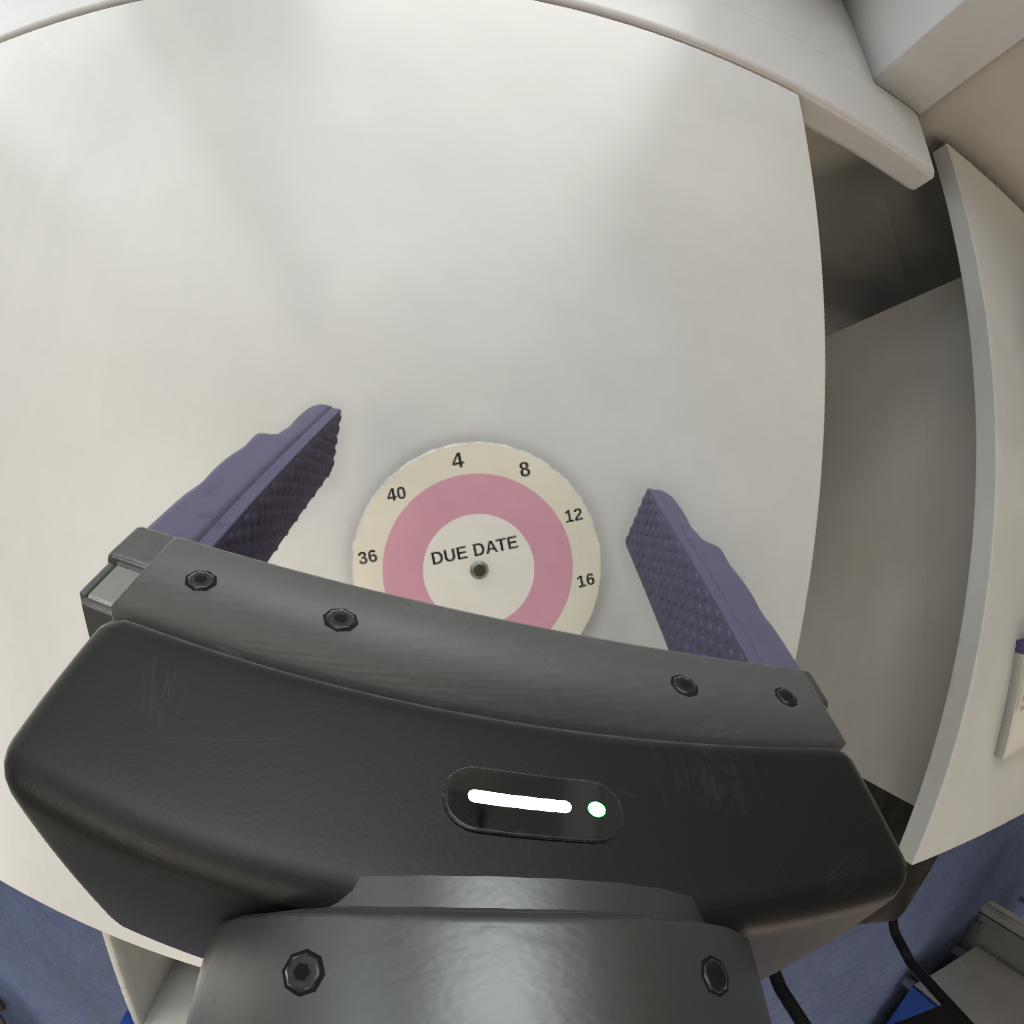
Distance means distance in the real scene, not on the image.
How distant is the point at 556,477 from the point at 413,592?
79 mm

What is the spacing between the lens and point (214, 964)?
0.030 m

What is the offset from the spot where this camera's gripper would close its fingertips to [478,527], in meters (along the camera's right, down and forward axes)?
(-0.007, 0.018, 0.039)

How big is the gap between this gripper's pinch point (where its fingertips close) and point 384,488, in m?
0.057

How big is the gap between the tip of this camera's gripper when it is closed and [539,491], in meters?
0.048

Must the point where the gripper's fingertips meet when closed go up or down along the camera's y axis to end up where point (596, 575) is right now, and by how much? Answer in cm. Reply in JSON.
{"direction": "down", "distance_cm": 4.0}

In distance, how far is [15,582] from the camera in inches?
7.45

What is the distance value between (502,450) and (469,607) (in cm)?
6.9

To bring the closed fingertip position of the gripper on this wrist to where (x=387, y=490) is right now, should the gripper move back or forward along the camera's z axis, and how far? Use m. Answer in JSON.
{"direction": "forward", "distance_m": 0.034}

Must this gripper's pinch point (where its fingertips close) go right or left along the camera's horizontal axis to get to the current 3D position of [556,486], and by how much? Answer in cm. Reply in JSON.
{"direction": "right", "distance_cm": 2.7}

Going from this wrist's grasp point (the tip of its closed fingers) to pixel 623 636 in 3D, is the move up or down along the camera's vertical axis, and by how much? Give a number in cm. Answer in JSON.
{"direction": "down", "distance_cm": 6.9}

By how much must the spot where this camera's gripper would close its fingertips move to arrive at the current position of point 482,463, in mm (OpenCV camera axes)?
(-5, -9, 40)

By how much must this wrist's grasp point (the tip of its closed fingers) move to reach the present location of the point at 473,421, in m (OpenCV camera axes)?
(-0.009, -0.028, 0.043)

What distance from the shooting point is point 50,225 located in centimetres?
19.2

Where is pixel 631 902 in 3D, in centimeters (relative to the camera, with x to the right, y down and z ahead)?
(1.0, 3.4, 3.7)

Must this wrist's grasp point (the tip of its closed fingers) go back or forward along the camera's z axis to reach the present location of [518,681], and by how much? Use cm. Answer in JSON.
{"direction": "back", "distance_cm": 11.9}

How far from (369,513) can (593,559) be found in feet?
0.325

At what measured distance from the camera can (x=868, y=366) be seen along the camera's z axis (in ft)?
1.714

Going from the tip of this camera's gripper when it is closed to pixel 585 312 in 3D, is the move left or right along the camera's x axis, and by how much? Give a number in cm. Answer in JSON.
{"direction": "right", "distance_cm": 4.2}

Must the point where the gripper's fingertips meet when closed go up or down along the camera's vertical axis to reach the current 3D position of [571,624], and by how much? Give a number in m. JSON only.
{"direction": "down", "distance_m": 0.062}
